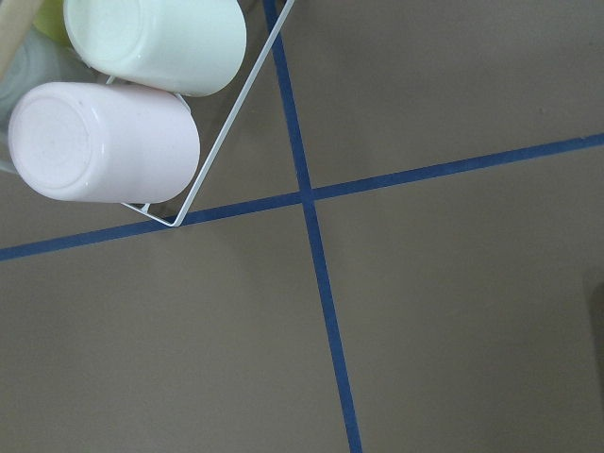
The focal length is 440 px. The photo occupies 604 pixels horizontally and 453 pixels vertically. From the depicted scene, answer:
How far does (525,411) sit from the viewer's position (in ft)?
1.174

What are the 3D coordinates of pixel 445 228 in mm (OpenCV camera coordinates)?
(119, 0, 363)

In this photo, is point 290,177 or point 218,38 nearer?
point 218,38

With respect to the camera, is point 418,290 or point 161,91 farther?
point 418,290

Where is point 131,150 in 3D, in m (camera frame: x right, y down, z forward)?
(-0.088, -0.041, 0.226)

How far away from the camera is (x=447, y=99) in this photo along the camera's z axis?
366 millimetres

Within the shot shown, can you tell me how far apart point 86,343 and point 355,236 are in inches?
9.54

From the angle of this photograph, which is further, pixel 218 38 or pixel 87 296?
pixel 87 296

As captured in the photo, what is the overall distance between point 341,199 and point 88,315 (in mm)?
233

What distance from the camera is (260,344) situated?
36.4 centimetres

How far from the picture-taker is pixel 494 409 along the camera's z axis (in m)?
0.358

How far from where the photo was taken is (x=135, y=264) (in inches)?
14.51

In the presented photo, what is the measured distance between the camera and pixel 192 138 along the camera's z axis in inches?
10.70

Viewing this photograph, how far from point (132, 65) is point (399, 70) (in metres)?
0.227

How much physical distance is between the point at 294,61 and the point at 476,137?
0.164m

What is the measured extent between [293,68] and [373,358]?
251mm

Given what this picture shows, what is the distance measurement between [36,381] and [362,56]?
15.28 inches

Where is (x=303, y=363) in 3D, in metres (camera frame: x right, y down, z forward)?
(0.001, 0.111, 0.363)

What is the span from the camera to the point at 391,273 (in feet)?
1.192

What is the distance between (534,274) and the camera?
360 mm

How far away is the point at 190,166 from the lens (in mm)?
274
